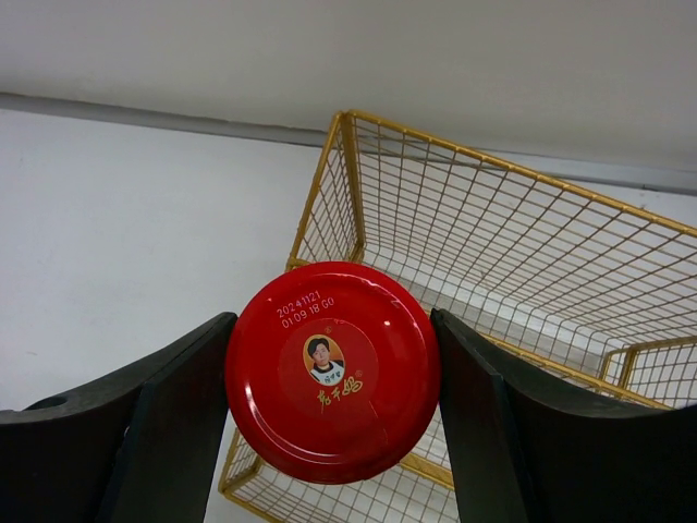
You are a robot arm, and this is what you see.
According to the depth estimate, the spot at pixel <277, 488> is thirty-eight centimetres from the camera.
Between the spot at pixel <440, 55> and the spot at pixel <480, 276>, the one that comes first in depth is the spot at pixel <440, 55>.
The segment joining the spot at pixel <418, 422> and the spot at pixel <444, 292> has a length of thirty-one centimetres.
